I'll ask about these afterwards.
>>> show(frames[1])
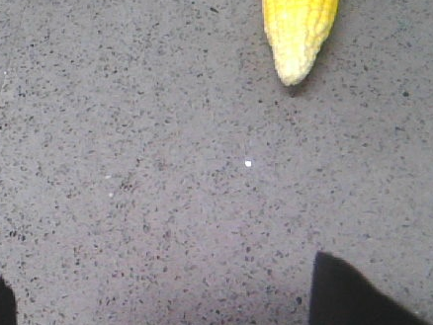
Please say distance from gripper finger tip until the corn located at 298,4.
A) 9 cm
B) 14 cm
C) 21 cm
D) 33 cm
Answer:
C)
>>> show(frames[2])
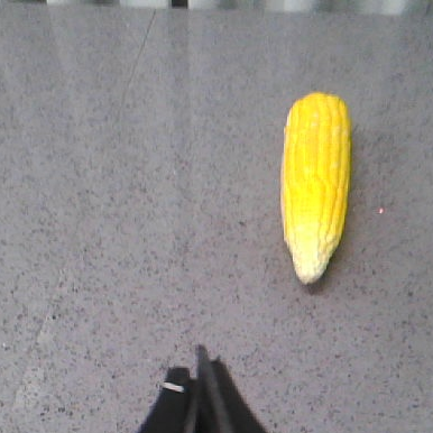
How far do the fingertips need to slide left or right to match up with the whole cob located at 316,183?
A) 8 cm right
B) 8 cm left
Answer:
A)
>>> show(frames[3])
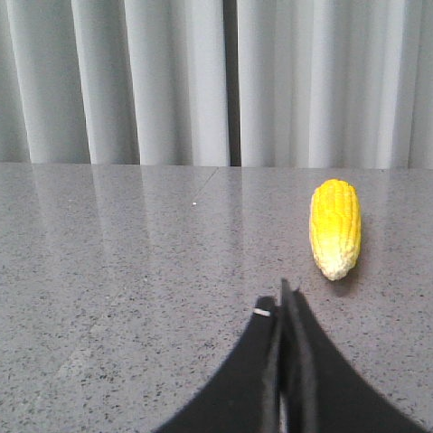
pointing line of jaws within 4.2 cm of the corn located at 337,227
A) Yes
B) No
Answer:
B)
